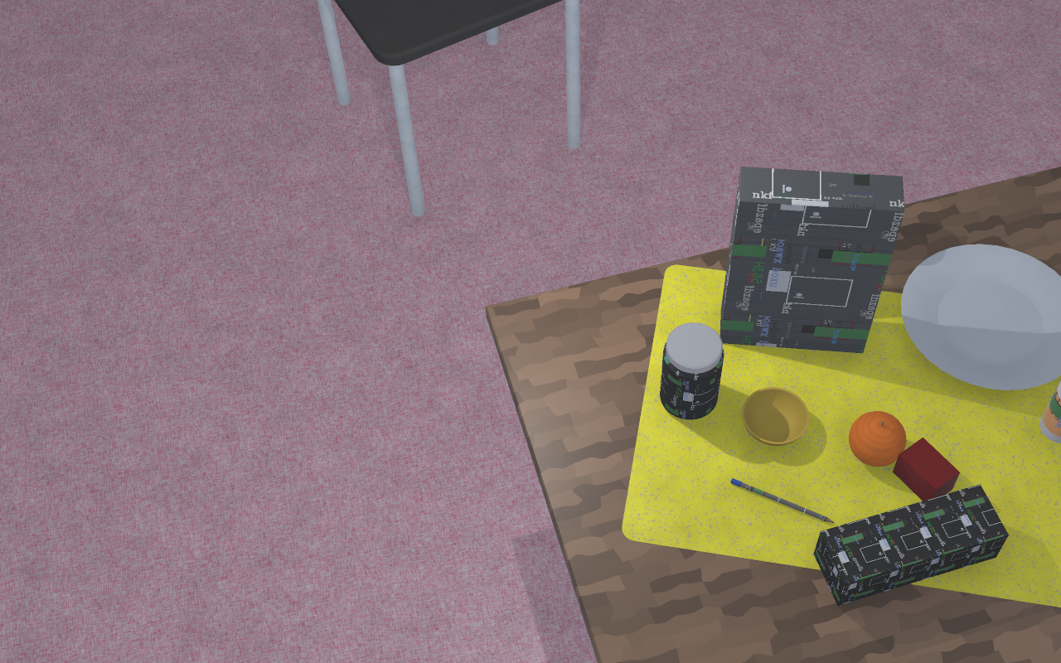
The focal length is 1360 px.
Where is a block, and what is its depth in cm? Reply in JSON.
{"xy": [925, 471], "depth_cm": 168.7}
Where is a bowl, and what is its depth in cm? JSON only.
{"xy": [775, 416], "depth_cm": 178.7}
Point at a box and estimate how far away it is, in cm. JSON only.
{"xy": [808, 258], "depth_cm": 169.2}
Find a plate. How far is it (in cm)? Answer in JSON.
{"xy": [986, 316], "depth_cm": 186.8}
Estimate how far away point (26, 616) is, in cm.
237.7
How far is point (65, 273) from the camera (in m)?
2.818
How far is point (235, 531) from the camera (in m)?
2.459
